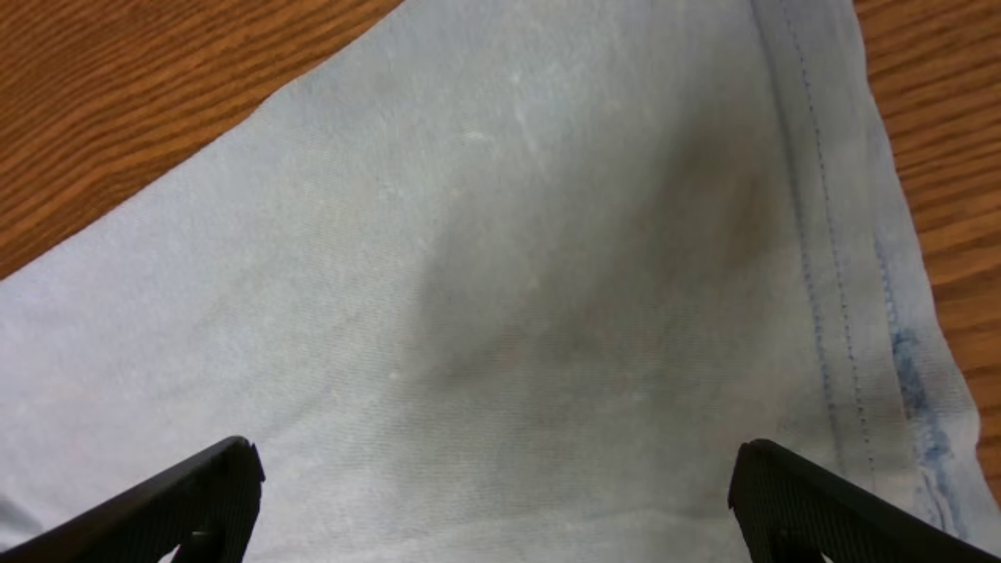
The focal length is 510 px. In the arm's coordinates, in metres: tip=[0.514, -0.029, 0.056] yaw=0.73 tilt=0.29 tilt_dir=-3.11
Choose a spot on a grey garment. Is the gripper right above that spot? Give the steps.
Grey garment: pixel (526, 271)
Spot straight below the gripper: (540, 351)
Error right in the image: about -0.005 m
Error up in the image: about 0.025 m
Image right, in the arm's axes = (cos(yaw), sin(yaw)) = (cos(0.73), sin(0.73)) = (0.745, 0.667)
Image up, in the arm's axes = (-sin(yaw), cos(yaw)) = (-0.667, 0.745)
Move = error right * image right + error up * image up = -0.005 * (0.745, 0.667) + 0.025 * (-0.667, 0.745) = (-0.020, 0.015) m
New position = tip + move = (0.514, -0.029) + (-0.020, 0.015) = (0.494, -0.014) m
Distance to move = sqrt((-0.020)^2 + 0.015^2) = 0.025 m
Lined up (within 0.02 m)? 0.025 >= 0.02, so no
